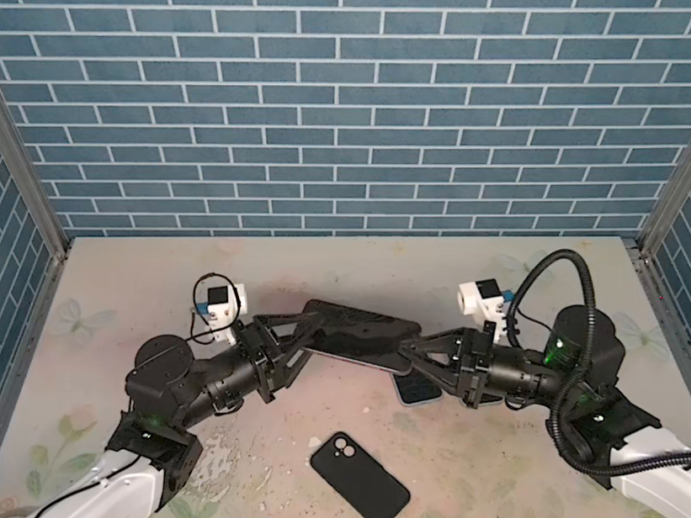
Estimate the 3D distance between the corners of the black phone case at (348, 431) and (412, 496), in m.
0.14
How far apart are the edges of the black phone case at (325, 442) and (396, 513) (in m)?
0.15
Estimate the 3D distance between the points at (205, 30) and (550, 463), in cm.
84.2
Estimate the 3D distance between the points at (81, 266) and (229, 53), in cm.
52.5
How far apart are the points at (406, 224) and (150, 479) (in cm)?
79.8
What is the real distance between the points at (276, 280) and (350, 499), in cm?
45.0
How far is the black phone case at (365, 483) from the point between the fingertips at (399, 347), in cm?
30.3
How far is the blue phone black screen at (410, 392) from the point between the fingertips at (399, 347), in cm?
30.4
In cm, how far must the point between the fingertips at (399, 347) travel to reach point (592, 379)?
21.2
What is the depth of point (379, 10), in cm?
91.0
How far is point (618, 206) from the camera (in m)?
1.22
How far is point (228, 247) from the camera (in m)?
1.24
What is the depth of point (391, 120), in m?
1.05
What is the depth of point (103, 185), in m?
1.16
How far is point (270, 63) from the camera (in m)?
0.98
